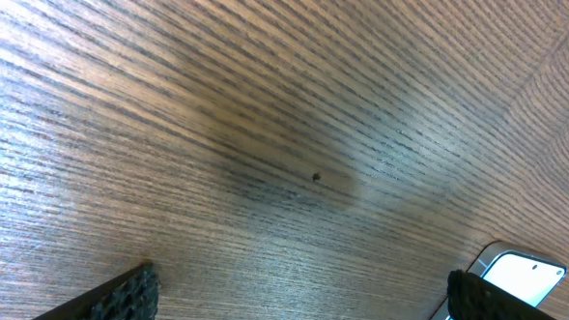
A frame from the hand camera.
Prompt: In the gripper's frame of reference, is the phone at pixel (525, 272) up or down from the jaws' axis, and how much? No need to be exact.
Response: Shift 4 centimetres down.

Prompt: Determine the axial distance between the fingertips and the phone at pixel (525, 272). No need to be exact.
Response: That'd be 5 centimetres.

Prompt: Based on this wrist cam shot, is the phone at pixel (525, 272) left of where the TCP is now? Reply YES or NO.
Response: NO

